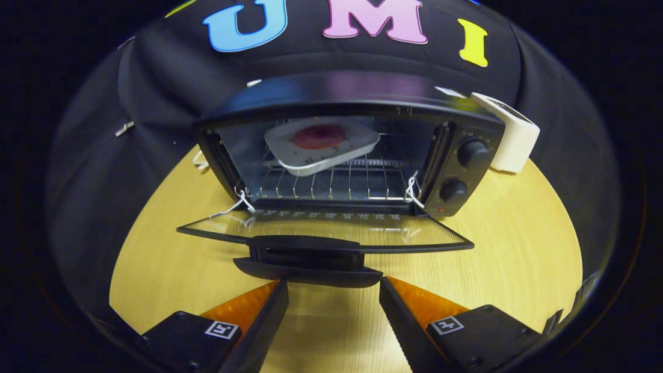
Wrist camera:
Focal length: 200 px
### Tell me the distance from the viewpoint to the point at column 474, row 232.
About 0.24 meters

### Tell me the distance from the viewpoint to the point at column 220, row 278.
About 0.21 meters

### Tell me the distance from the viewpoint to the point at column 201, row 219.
About 0.28 meters

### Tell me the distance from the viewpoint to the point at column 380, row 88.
About 0.19 meters

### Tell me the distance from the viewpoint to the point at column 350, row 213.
About 0.27 meters

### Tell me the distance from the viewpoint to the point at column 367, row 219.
About 0.27 meters

